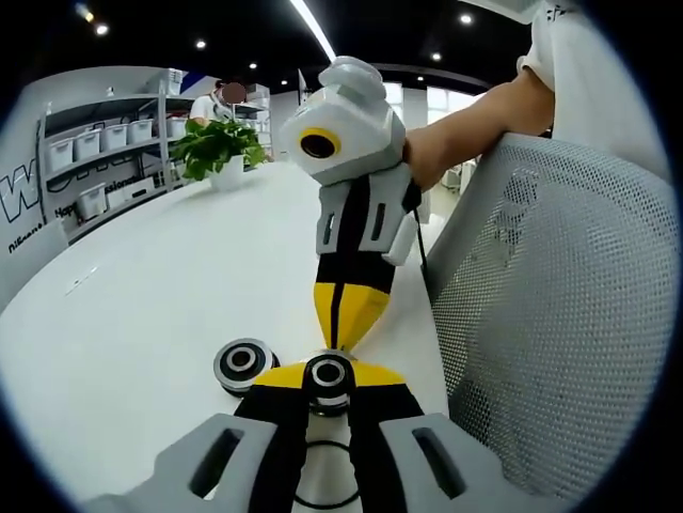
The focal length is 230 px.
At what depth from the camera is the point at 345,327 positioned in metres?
0.138

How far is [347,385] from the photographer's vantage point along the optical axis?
113mm

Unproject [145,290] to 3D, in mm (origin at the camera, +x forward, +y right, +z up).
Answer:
(216, -252, -38)

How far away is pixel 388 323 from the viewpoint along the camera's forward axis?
18.2 cm

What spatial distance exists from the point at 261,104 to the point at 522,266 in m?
4.886

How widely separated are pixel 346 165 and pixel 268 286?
147mm

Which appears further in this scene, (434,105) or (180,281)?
(434,105)

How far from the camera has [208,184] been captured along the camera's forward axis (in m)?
1.005

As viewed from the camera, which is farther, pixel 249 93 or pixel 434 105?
pixel 434 105

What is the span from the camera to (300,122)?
12.0 cm

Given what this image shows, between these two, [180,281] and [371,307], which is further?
[180,281]

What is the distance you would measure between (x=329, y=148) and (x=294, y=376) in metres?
0.133

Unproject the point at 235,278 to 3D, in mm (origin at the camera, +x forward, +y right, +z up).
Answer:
(243, -118, -20)

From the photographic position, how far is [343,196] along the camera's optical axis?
0.171 metres

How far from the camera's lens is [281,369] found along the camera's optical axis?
0.098 m

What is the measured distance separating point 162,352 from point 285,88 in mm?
6363

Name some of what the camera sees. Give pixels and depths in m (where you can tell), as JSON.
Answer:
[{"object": "potted plant", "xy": [220, 151], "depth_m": 0.648}, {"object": "grey mesh chair", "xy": [556, 298]}]

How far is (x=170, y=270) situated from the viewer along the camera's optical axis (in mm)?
258
